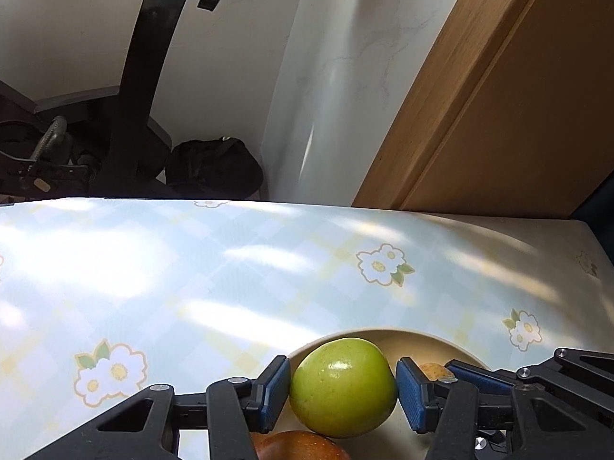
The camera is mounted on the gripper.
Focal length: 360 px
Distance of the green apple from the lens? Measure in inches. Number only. 5.4
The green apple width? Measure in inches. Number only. 1.8
